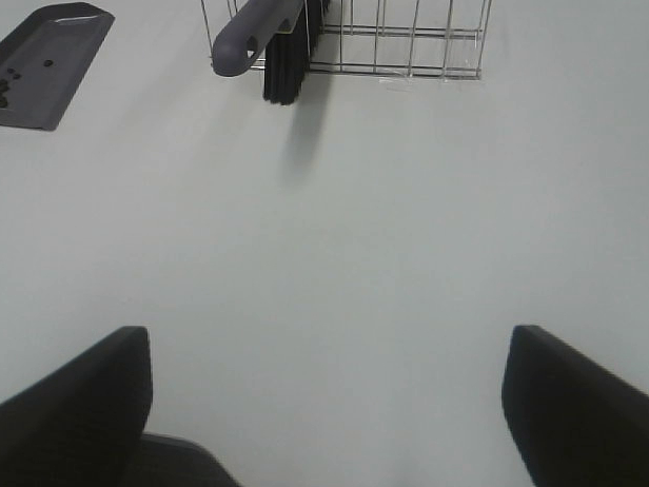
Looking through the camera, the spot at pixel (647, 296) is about 39.9 centimetres away.
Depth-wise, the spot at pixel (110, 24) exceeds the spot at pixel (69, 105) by 9.4 centimetres.
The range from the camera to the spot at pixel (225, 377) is 37.2 centimetres.
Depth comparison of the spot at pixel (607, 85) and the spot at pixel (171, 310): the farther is the spot at pixel (607, 85).
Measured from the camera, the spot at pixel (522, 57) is 58.6 centimetres away.
